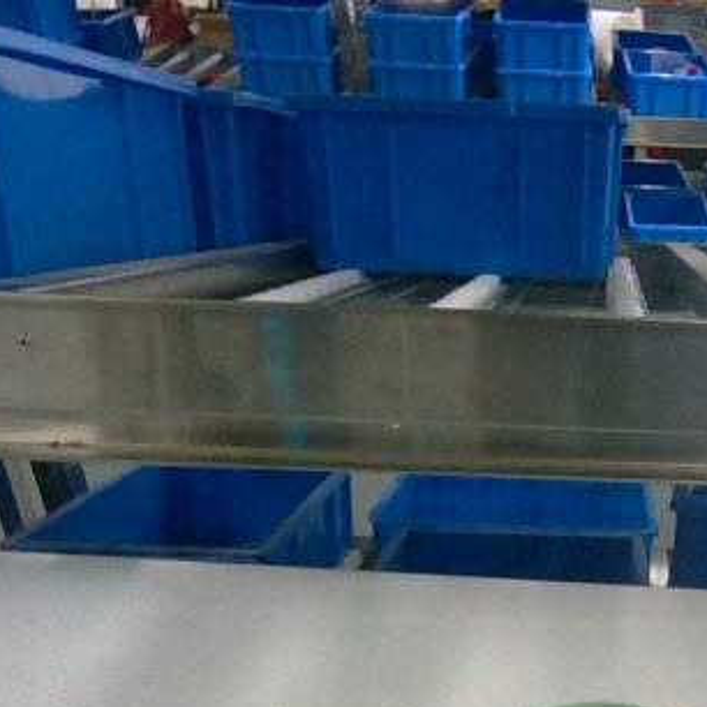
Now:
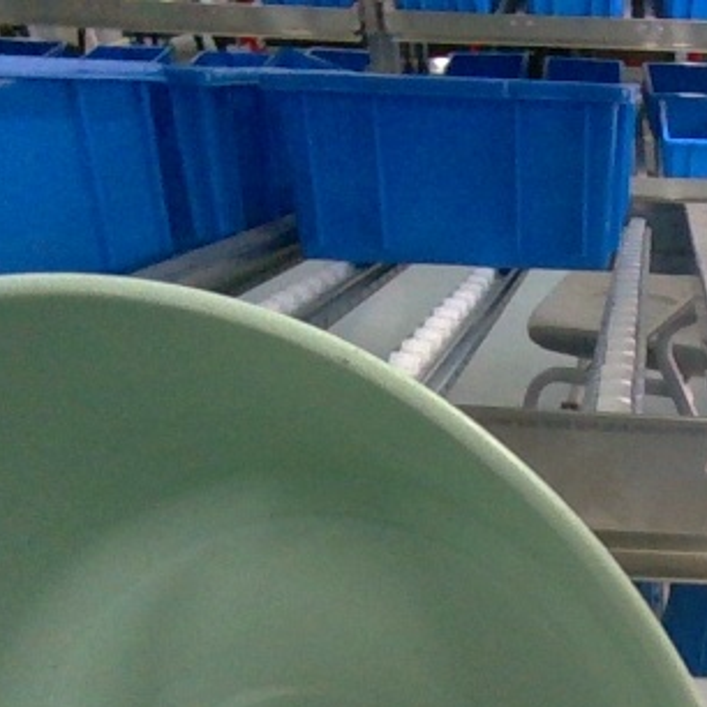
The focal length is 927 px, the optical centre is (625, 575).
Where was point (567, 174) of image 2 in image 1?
[566, 190]
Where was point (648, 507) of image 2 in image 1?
[676, 408]
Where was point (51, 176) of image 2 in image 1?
[103, 162]
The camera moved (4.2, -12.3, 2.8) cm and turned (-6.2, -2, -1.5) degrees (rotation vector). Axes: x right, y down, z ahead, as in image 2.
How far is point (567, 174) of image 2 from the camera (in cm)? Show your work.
Same point in image 1: (566, 190)
Lens distortion: small
With the camera's turn undone = (566, 190) rotated by (6.2, 2, 1.5) degrees = (608, 66)
Disparity in y = 66 - 174 = -108 px
Pixels from centre = 66 - 575 = -509 px
Depth = (focal length * move down - pixels from centre * move ahead) / disparity = (927 * (-12.3) - (-509) * 2.8) / (-108) = (-11402.1 - (-1425.2)) / (-108) = -9976.9 / (-108) = 92.4 cm
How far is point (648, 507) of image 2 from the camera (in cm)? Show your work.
Same point in image 1: (676, 408)
Lens distortion: small
With the camera's turn undone = (676, 408) rotated by (6.2, 2, 1.5) degrees = (716, 303)
Disparity in y = 303 - 507 = -204 px
Pixels from centre = 303 - 575 = -272 px
Depth = (focal length * move down - pixels from centre * move ahead) / disparity = (927 * (-12.3) - (-272) * 2.8) / (-204) = (-11402.1 - (-761.6)) / (-204) = -10640.5 / (-204) = 52.2 cm
